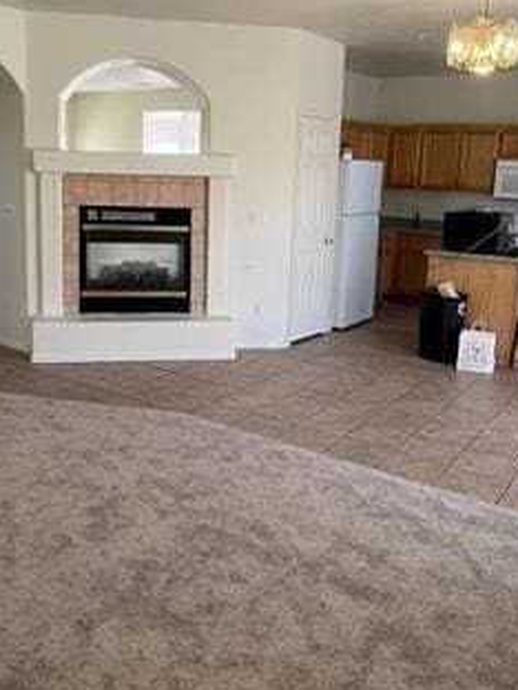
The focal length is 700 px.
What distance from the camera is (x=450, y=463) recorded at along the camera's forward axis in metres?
3.90

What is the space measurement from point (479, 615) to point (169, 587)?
1.11 meters

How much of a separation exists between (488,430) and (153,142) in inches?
295

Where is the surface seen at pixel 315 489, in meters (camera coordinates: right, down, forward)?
(0.27, 0.68, 3.50)

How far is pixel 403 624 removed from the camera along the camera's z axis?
255 centimetres

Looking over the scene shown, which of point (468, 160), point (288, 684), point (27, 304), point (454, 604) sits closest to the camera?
point (288, 684)

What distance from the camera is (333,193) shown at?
632 centimetres

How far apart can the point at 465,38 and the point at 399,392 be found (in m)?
2.40

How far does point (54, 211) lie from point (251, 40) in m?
2.08

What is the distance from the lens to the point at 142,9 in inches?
191

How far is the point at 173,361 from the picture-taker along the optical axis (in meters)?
5.59

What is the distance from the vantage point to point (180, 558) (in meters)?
2.88

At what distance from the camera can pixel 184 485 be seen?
3480 millimetres

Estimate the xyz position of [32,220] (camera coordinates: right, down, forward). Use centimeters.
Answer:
(-177, -100, 528)

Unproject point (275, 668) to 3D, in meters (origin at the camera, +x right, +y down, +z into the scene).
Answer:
(0.05, 0.99, 2.31)

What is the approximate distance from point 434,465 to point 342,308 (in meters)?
3.09

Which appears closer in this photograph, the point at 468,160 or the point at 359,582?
the point at 359,582

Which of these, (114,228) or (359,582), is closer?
(359,582)

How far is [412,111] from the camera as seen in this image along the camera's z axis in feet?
27.2

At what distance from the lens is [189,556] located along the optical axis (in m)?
2.90

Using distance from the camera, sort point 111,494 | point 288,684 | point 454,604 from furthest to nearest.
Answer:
point 111,494
point 454,604
point 288,684

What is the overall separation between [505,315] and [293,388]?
2.00 meters
